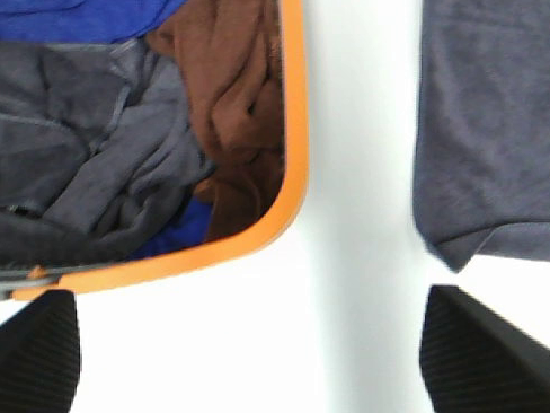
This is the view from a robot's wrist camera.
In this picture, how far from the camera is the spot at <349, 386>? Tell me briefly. 42.1 centimetres from the camera.
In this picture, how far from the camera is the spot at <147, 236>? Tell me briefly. 35.6 centimetres from the camera.
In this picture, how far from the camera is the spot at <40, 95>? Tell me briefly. 38.8 centimetres from the camera.
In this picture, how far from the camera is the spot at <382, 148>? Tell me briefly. 43.8 centimetres from the camera.
